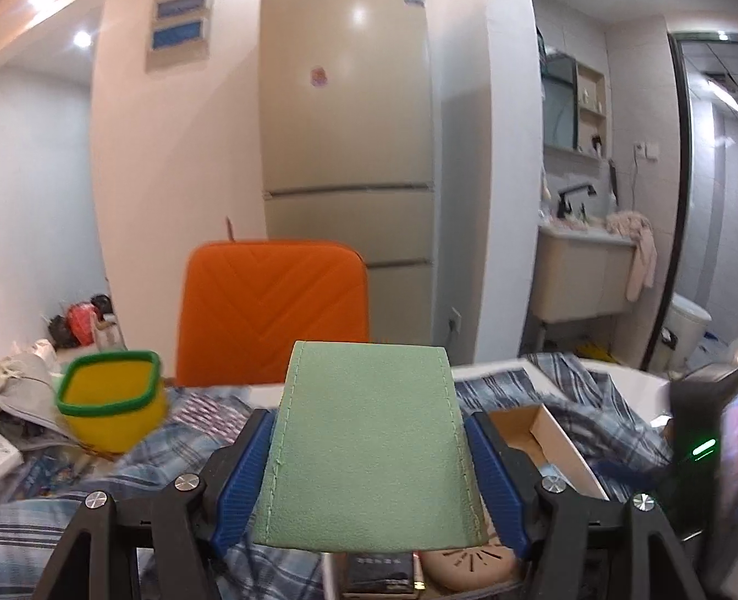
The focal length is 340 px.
How far off is the point at (x=159, y=171) from whoever took this picture? [m] Roughly is fine.

1.2 meters

How far off is the point at (x=473, y=399) from whoever took this picture? [m] Roughly is fine.

0.4 meters

How far off is the point at (x=601, y=130) from whoever took this picture? [m] Roughly is fine.

1.5 meters

How far off is the point at (x=573, y=300) from whoever took this picture? [m] Roughly is fine.

1.4 meters

